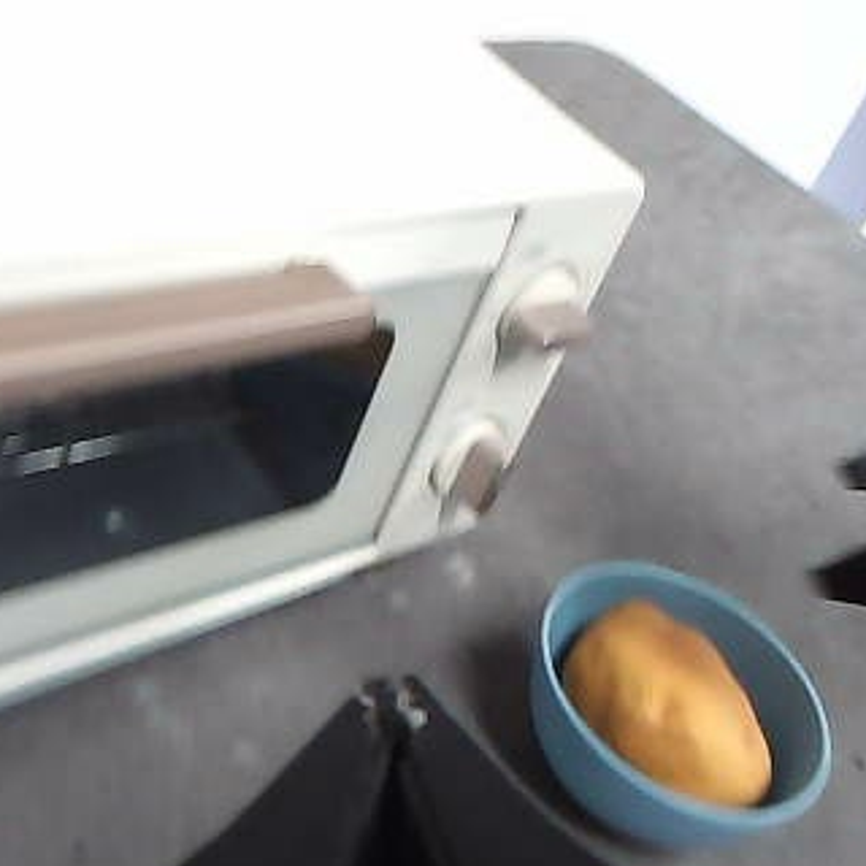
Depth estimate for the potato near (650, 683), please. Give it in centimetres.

The range from the camera to the potato near (650, 683) is 47.7 cm.

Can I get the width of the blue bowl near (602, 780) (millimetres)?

The width of the blue bowl near (602, 780) is 121 mm.

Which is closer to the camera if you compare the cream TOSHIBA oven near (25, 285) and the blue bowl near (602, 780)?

In the depth comparison of the cream TOSHIBA oven near (25, 285) and the blue bowl near (602, 780), the closer one is the cream TOSHIBA oven.

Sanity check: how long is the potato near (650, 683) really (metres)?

Tip to tip, the potato near (650, 683) measures about 0.090 m.

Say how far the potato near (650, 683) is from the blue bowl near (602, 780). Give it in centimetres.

Straight-line distance, the potato near (650, 683) to the blue bowl near (602, 780): 4.4 cm.

